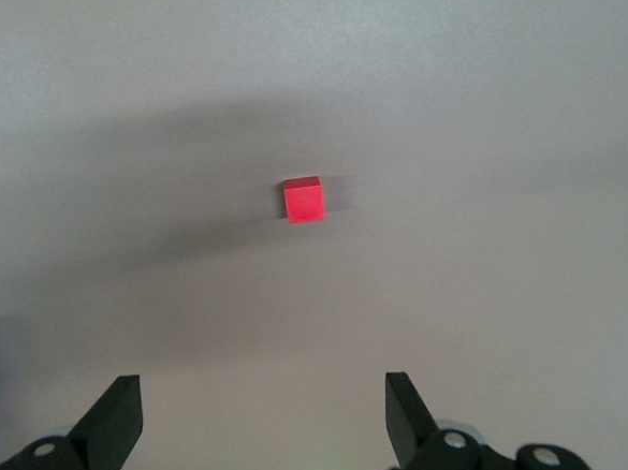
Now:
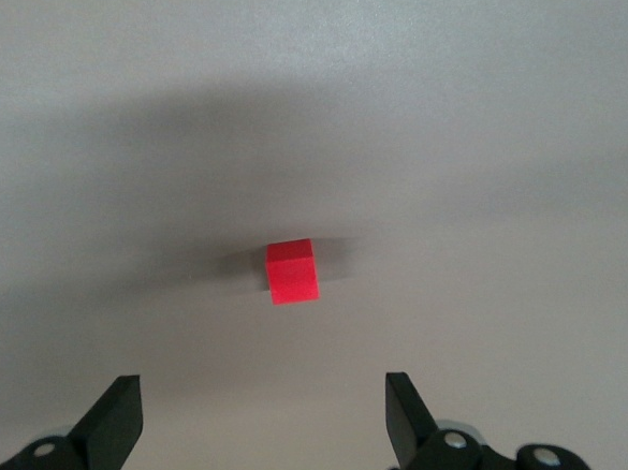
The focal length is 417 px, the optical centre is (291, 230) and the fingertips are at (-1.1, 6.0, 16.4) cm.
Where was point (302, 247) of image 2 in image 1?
[311, 180]
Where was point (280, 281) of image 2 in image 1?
[295, 204]
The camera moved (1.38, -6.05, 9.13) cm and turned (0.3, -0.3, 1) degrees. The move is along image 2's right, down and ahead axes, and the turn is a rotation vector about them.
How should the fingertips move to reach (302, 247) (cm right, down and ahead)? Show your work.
Same point in image 1: (311, 180)
Lens distortion: small
Without the rotation = (311, 180) rotated by (-0.3, 0.3, -1) degrees = (312, 182)
Parallax in y = 182 - 247 = -65 px
Pixels from centre = 182 - 230 = -48 px
Depth = (focal length * move down - pixels from centre * move ahead) / parallax = (417 * (-6.05) - (-48) * 9.13) / (-65) = (-2522.85 - (-438.24)) / (-65) = -2084.61 / (-65) = 32.1 cm
Right of the camera = (x - centre x) * depth / focal length = (302 - 291) * 32.1 / 417 = 0.8 cm
Down from the camera = (y - centre y) * depth / focal length = (247 - 230) * 32.1 / 417 = 1.3 cm
Offset = (right, down, depth) - fingertips = (0.8, 1.3, 32.1) - (-1.1, 6.0, 16.4) = (1.9, -4.7, 15.7) cm
Between the fingers? no
